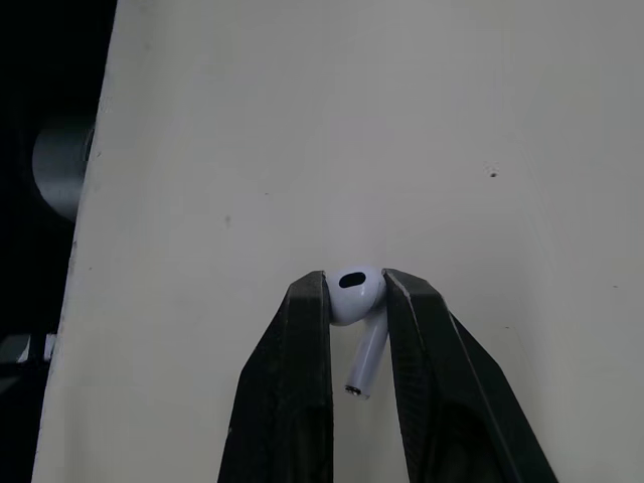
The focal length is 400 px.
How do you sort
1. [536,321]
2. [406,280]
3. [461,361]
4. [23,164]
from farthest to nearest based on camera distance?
[23,164] → [536,321] → [406,280] → [461,361]

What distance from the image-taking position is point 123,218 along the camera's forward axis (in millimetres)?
138

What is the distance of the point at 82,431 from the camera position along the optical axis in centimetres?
12.6

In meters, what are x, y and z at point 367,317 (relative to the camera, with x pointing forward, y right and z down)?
(0.096, 0.011, 0.018)

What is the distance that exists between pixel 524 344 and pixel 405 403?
65 millimetres

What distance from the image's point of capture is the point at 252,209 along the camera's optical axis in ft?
0.44

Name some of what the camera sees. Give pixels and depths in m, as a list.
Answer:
- white earbud (353, 306): 0.090 m

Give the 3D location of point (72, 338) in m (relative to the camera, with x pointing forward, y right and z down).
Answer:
(0.131, -0.084, 0.032)

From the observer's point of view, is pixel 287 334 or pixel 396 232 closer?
pixel 287 334

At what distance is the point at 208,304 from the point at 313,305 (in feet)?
0.21

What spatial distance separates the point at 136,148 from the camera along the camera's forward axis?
0.473 ft

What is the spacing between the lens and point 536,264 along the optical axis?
12.4 centimetres

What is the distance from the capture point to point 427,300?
3.04 inches

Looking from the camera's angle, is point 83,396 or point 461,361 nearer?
point 461,361

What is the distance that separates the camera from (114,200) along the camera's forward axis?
0.460 feet

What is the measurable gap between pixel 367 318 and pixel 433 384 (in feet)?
0.12

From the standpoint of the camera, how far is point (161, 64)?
150 millimetres
